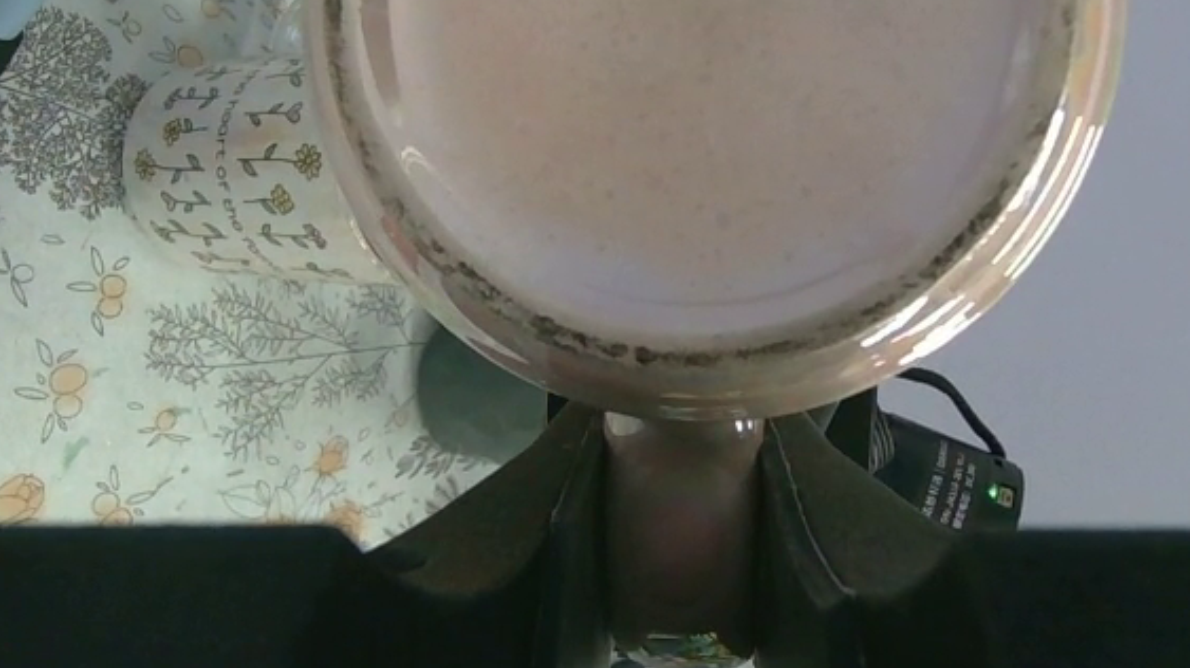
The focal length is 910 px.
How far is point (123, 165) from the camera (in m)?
0.333
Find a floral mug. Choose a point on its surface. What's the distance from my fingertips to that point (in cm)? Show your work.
Where the fingertips would meet: at (688, 378), depth ≈ 14.9 cm
Floral mug: at (233, 195), depth ≈ 30.9 cm
Forward = object depth − fingertip depth = 30.9 − 14.9 = 16.0 cm
Right of the fingertips ≈ -15.8 cm
Down from the fingertips ≈ -4.2 cm
Straight-line distance = √(forward² + right² + down²) = √(16.0² + (-15.8)² + (-4.2)²) = 22.9 cm
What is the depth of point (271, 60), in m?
0.326
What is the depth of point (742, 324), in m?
0.084
